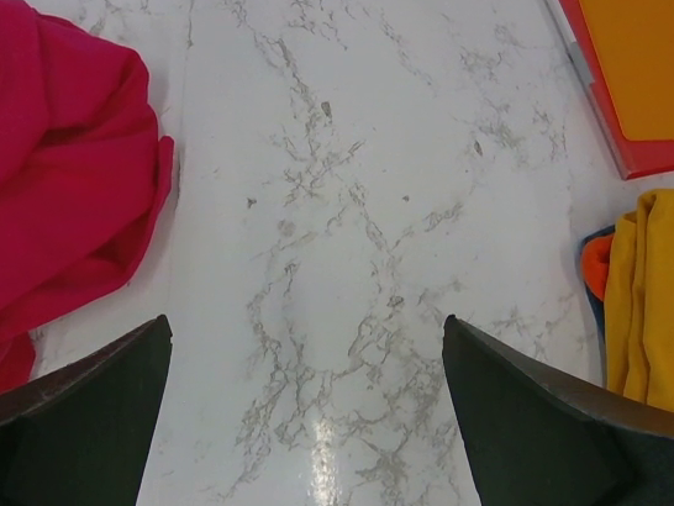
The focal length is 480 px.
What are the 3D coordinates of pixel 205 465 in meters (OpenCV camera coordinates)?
(-0.083, 0.135, 0.298)

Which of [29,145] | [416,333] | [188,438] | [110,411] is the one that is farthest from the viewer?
[416,333]

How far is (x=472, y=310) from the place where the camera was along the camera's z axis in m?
0.362

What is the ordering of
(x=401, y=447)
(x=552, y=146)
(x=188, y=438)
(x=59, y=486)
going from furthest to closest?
(x=552, y=146) → (x=401, y=447) → (x=188, y=438) → (x=59, y=486)

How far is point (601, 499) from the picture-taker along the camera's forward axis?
0.070m

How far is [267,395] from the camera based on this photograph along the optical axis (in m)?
0.317

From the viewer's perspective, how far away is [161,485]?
0.290m

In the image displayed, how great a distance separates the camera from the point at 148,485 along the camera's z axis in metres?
0.288

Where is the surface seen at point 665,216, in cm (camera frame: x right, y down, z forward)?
(21.8, -2.4, 32.9)

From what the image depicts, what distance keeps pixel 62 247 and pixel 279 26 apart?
0.819 feet

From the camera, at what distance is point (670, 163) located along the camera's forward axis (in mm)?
414

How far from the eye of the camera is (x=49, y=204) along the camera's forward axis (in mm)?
284

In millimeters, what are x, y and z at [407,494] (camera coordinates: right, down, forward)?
(47, 160, 317)

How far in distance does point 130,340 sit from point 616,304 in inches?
13.36

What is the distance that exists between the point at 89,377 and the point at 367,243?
0.278m

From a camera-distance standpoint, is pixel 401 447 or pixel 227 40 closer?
pixel 401 447

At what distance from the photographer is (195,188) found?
348 millimetres

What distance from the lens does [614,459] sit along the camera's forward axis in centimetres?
6.7

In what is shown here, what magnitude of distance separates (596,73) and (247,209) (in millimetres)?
322

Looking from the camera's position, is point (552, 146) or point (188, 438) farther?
point (552, 146)

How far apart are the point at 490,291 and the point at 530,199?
8.9 centimetres

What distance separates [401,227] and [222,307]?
146 mm
